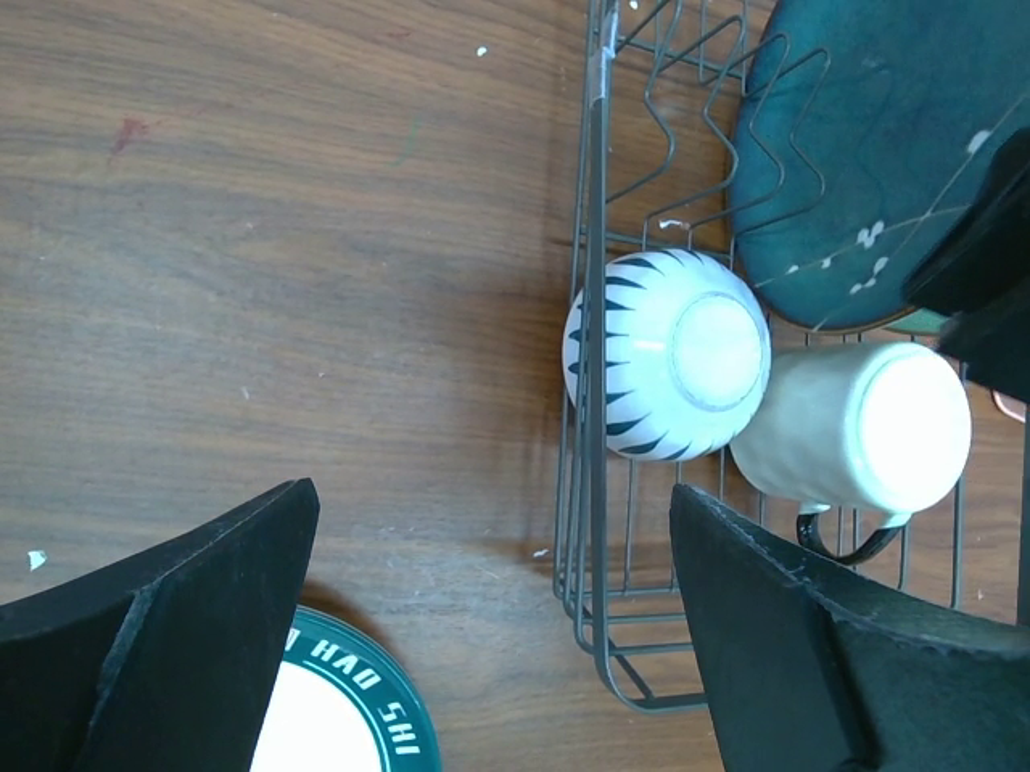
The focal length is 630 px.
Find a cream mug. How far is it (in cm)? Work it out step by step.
Pixel: (863, 425)
Edge pixels: (789, 352), (922, 509)
Apparent span = √((922 − 789)² + (509 − 352)²) = 206 px
Physical span ≈ 9.8 cm
Distance = focal length × physical span / apparent span = 630 × 9.8 / 206 = 30.0 cm
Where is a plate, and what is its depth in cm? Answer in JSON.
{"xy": [921, 97], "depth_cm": 27.9}
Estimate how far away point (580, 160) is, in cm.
35.1
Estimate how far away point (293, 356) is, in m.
0.30
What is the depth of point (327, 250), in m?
0.31
